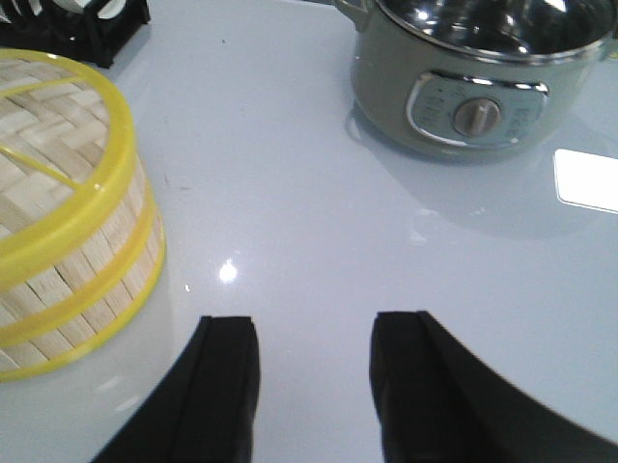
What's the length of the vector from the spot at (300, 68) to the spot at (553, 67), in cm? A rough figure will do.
~30 cm
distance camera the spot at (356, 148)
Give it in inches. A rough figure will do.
~21 in
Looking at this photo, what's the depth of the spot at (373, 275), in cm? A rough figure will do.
~42 cm
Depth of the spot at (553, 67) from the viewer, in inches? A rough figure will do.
~16 in
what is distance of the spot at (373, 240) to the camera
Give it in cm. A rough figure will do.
~45 cm
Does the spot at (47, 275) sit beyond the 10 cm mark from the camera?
Yes
